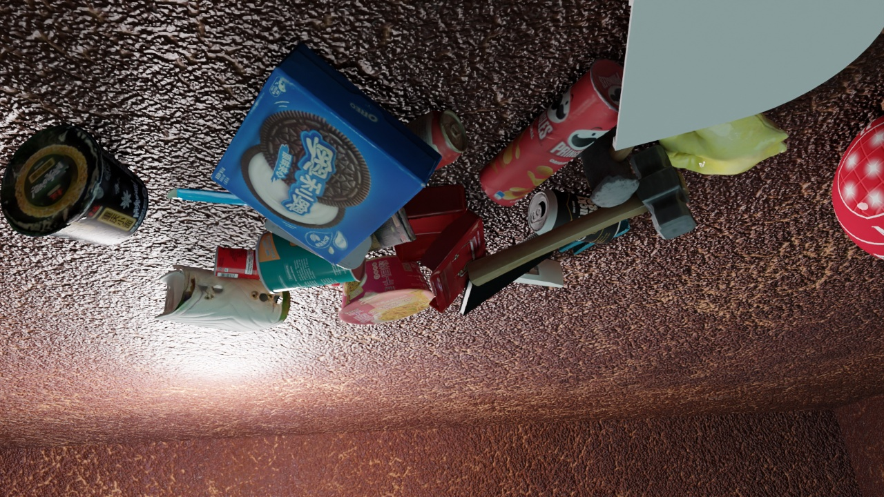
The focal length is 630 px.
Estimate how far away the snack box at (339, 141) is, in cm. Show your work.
Endpoints: (264, 83), (411, 200)
Real span ≈ 22.1 cm
Apparent span = √((411 - 264)² + (200 - 83)²) = 188 px
Distance = focal length × real span / apparent span = 630 × 22.1 / 188 = 74.1 cm
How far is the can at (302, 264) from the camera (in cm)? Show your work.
Endpoints: (256, 244), (358, 279)
Real span ≈ 17.1 cm
Apparent span = √((358 - 256)² + (279 - 244)²) = 108 px
Distance = focal length × real span / apparent span = 630 × 17.1 / 108 = 99.8 cm
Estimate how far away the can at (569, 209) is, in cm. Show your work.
Endpoints: (527, 211), (621, 226)
Real span ≈ 14.5 cm
Apparent span = √((621 - 527)² + (226 - 211)²) = 95 px
Distance = focal length × real span / apparent span = 630 × 14.5 / 95 = 96.2 cm
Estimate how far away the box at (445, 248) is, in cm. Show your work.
Endpoints: (405, 205), (463, 291)
Real span ≈ 16.0 cm
Apparent span = √((463 - 405)² + (291 - 205)²) = 104 px
Distance = focal length × real span / apparent span = 630 × 16.0 / 104 = 96.9 cm
